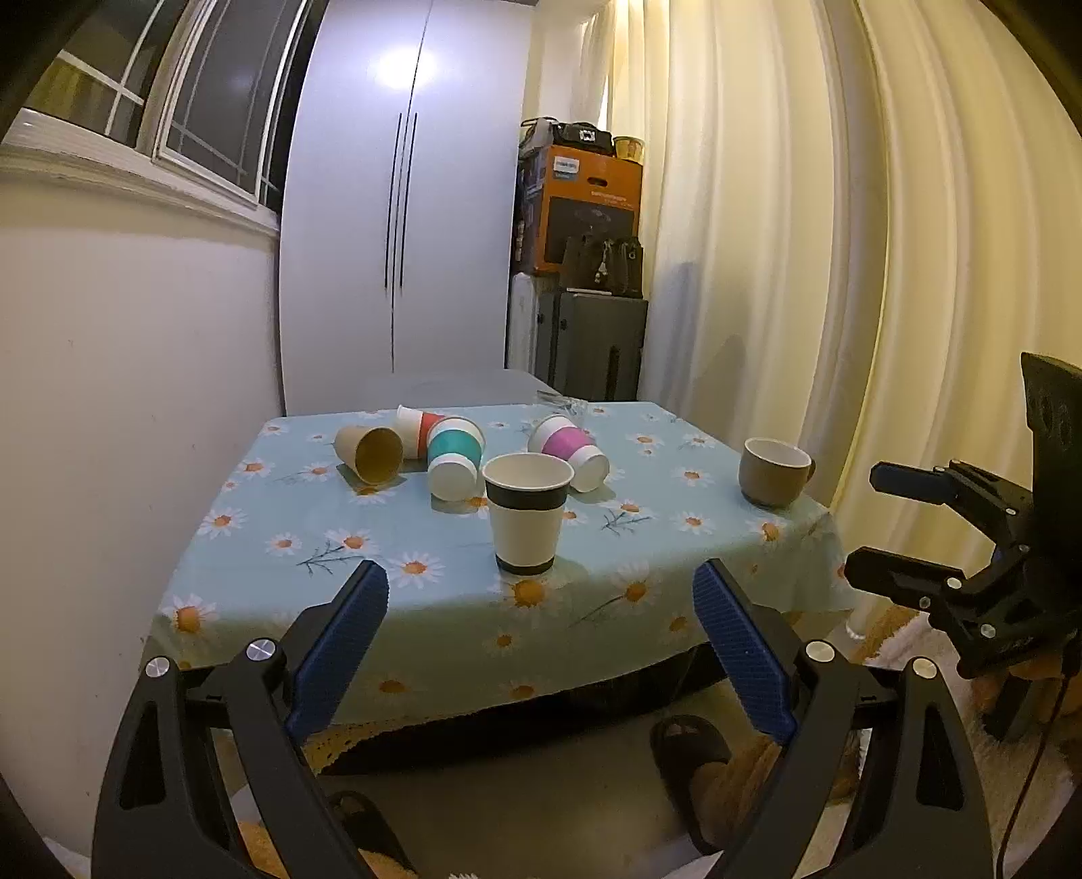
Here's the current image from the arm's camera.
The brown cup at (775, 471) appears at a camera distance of 0.46 m.
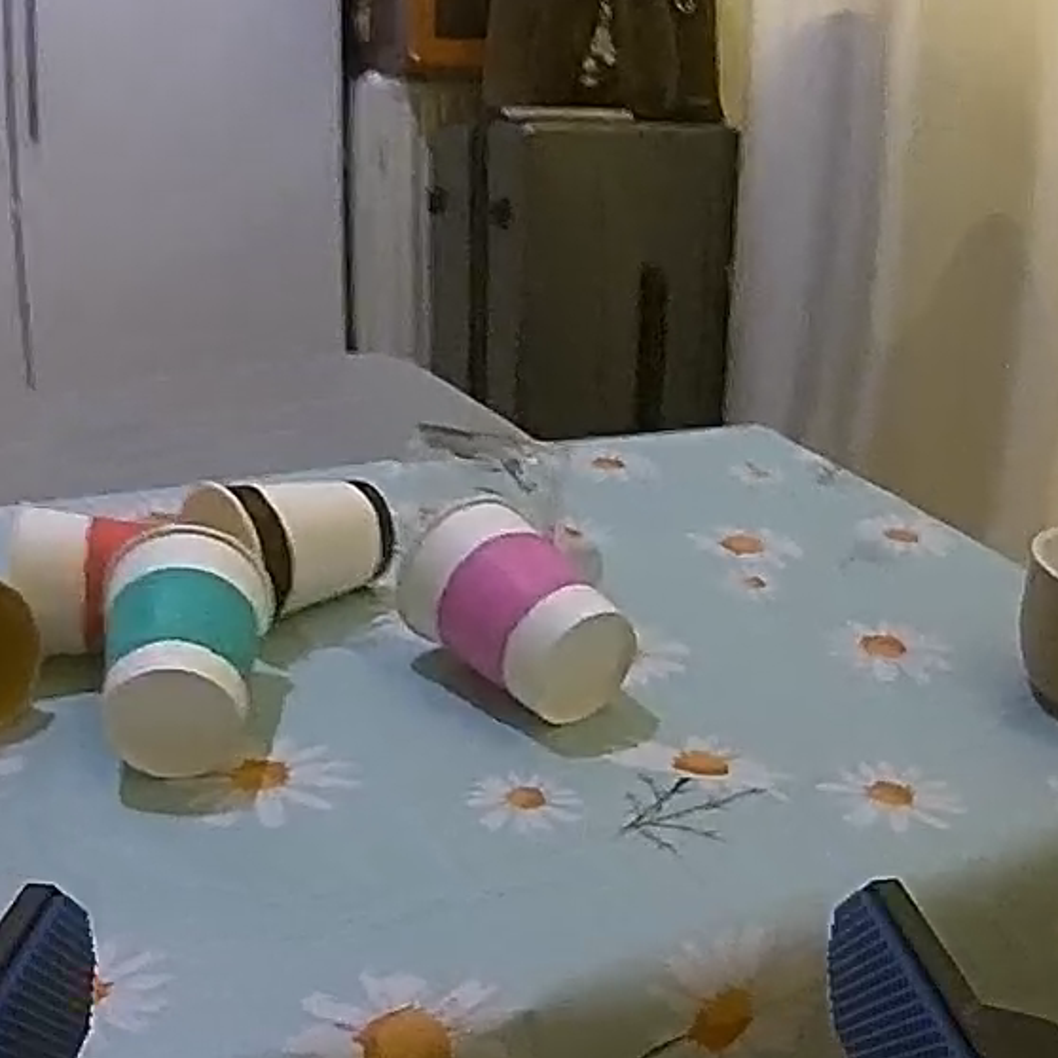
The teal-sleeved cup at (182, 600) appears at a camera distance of 0.45 m.
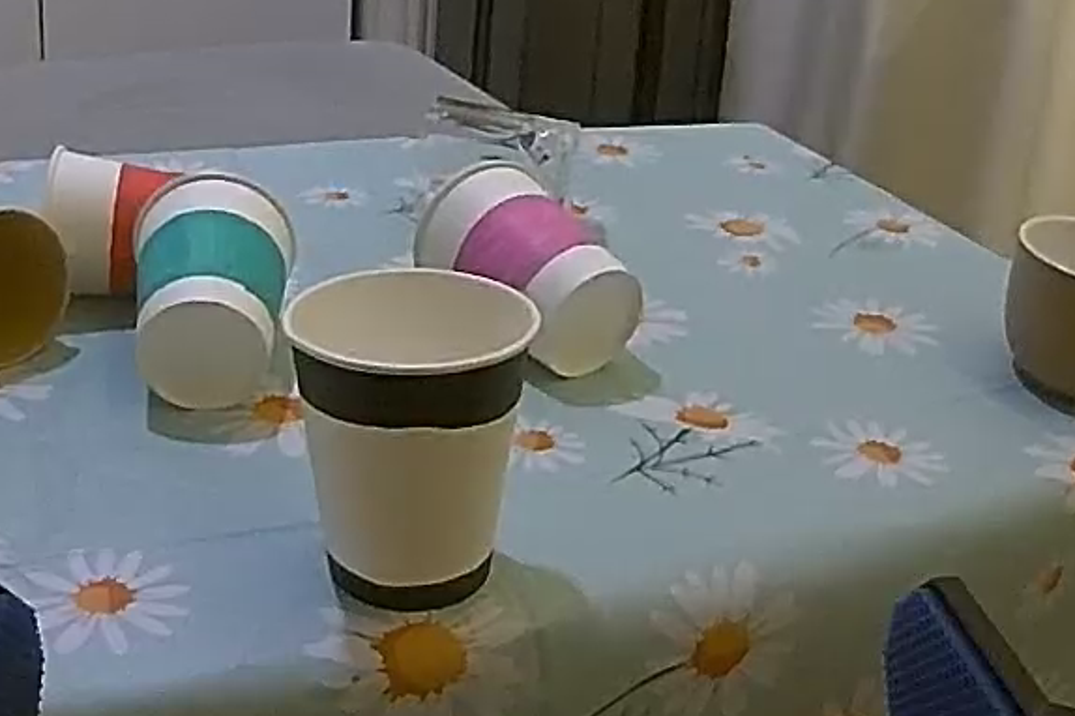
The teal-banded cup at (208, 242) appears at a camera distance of 0.46 m.
